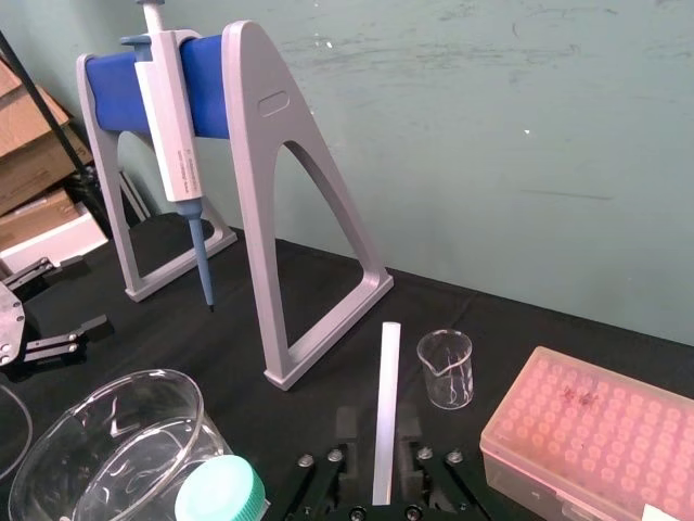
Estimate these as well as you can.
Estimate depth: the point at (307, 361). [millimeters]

383

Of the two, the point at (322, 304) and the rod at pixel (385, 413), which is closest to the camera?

rod at pixel (385, 413)

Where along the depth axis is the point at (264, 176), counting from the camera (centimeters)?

31

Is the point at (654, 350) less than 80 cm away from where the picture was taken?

yes

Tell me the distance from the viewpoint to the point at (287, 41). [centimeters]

73

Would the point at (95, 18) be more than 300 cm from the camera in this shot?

no

